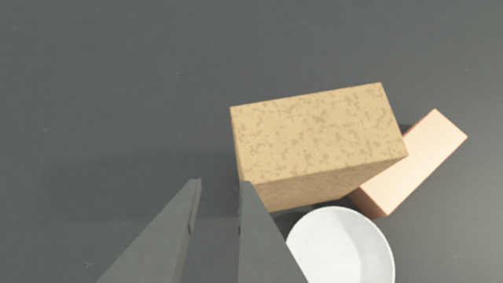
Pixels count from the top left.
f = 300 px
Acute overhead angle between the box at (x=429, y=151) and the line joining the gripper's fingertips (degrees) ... 41°
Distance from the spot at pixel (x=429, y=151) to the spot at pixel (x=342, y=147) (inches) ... 7 inches
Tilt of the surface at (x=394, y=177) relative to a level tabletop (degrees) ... 0°
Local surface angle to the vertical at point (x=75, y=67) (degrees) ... 90°
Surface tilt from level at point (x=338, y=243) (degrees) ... 0°
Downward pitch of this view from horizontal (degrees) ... 69°
